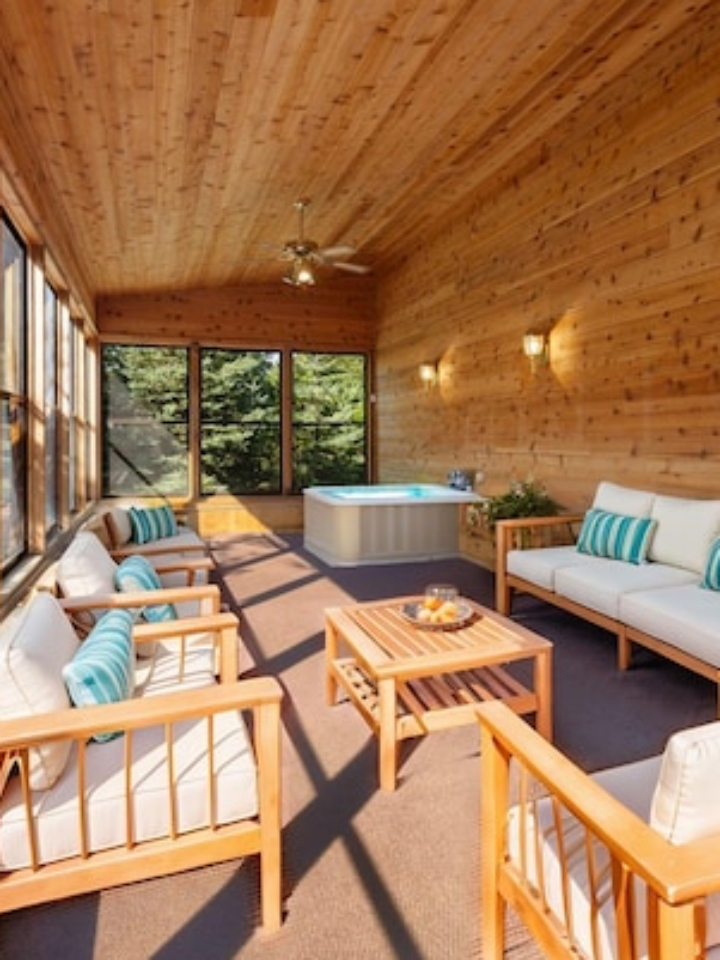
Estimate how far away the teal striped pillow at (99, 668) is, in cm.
177.4
